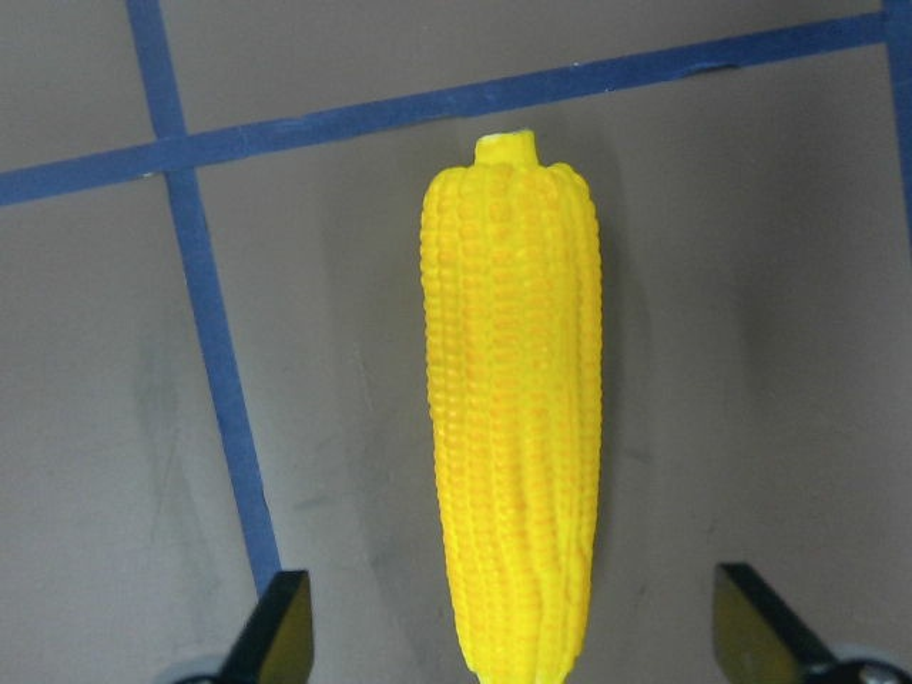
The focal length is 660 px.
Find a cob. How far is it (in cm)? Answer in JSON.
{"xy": [513, 428], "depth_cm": 17.4}
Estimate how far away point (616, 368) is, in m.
0.216
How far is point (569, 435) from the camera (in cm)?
17.8
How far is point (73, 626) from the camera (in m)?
0.219
